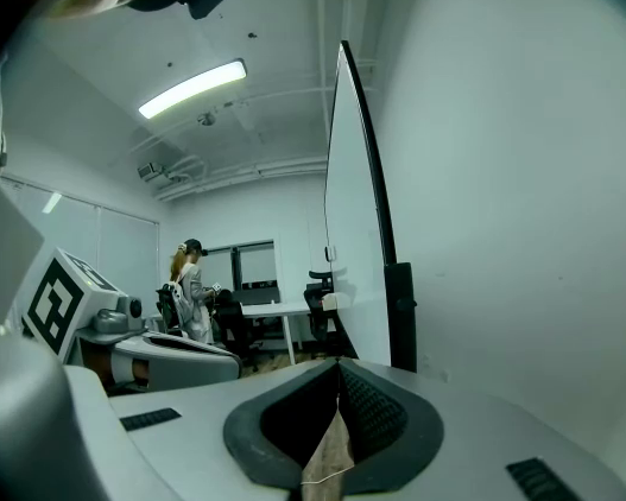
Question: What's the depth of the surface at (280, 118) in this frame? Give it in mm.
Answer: roughly 2391 mm

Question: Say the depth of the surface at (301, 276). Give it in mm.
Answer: roughly 2804 mm

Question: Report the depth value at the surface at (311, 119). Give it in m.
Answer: roughly 2.433 m

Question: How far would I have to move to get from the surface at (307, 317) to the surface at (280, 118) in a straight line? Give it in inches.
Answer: roughly 119.2 in

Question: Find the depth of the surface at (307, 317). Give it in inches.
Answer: roughly 104.3 in

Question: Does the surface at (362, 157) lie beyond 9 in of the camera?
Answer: yes

